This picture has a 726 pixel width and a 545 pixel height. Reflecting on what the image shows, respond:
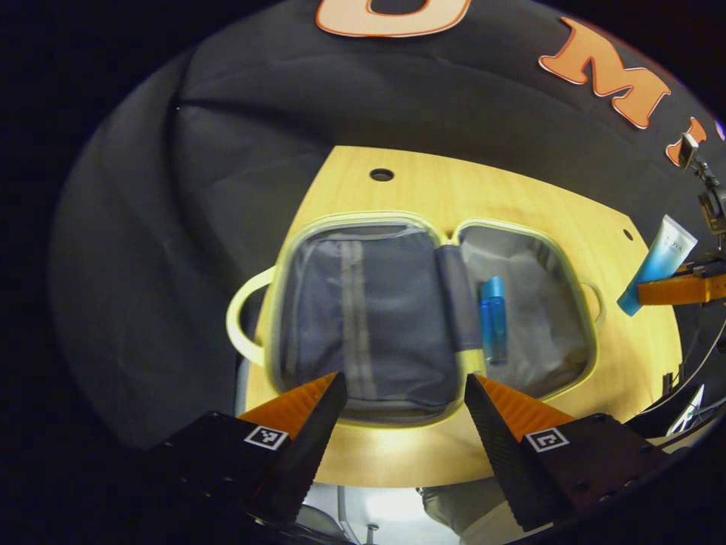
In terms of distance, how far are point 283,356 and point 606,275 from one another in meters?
0.68

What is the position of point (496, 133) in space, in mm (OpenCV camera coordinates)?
(303, -393, 431)

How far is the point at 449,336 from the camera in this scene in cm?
27.1

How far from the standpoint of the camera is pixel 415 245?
34.6 cm

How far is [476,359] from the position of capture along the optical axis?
0.769 feet

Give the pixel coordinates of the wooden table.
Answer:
(408, 462)

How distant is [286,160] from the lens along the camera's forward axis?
59.2 cm

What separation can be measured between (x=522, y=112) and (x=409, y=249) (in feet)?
1.54

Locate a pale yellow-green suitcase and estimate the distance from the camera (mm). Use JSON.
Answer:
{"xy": [348, 220], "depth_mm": 350}

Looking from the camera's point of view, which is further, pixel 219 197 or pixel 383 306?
pixel 219 197

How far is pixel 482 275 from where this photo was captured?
1.192ft

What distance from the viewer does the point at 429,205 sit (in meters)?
0.46

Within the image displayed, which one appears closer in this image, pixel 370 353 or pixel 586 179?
pixel 370 353

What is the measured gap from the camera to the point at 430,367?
0.26 metres

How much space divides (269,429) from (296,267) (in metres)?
0.28

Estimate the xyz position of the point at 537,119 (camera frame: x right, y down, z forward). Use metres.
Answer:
(0.375, -0.414, 0.340)

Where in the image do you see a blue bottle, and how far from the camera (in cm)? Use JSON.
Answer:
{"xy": [493, 319], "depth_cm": 31.2}

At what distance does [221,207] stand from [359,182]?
42.5 centimetres

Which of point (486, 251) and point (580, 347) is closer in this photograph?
point (580, 347)

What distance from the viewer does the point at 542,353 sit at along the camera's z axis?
28.1 cm
